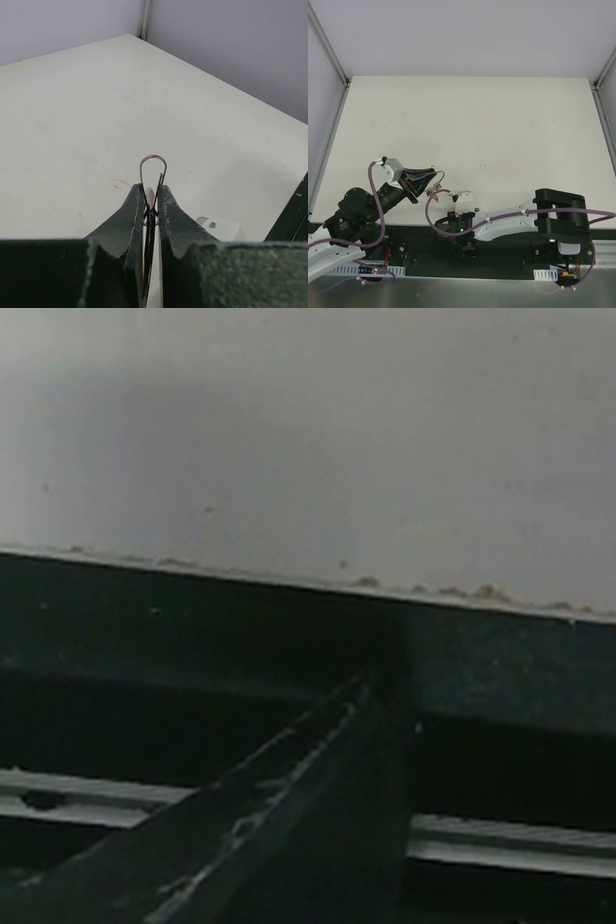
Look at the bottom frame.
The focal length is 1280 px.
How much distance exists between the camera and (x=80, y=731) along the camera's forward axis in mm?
163

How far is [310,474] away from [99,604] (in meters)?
0.043

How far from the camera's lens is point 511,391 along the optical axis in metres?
0.114

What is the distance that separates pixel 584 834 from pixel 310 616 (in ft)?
0.138

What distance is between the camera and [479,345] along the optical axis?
0.370ft

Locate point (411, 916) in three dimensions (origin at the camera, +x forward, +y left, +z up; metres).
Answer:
(0.145, -0.012, -0.033)

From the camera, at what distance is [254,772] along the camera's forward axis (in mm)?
115

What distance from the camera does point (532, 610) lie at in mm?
122

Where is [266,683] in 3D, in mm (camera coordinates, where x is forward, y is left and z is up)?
(156, 4, -8)

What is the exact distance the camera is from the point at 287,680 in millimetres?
155

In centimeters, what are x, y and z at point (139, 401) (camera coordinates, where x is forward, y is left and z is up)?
(12.2, 1.4, 2.0)

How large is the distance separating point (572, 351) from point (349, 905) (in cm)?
5.3

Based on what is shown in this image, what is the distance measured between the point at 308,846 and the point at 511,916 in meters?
0.049

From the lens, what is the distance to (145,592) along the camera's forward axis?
0.502 feet

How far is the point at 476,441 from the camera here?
0.116m

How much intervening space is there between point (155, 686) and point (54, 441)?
0.136 feet

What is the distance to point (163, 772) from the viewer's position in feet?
0.538
